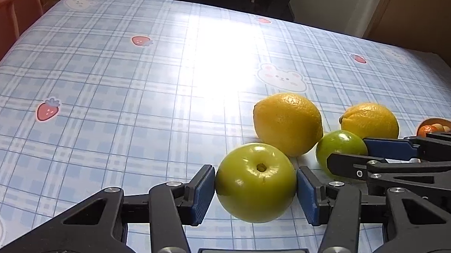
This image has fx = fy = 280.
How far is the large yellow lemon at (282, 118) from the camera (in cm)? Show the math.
Real size: about 6.4 cm
Edges: (256, 104), (319, 139)
Size in pixels = sqrt((319 - 256)^2 + (139 - 104)^2) = 72 px
Depth = focal length * real size / size in pixels = 280 * 6.4 / 72 = 24.9 cm
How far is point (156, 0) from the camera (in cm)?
43.7
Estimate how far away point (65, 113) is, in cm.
21.6
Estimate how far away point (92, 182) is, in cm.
18.0
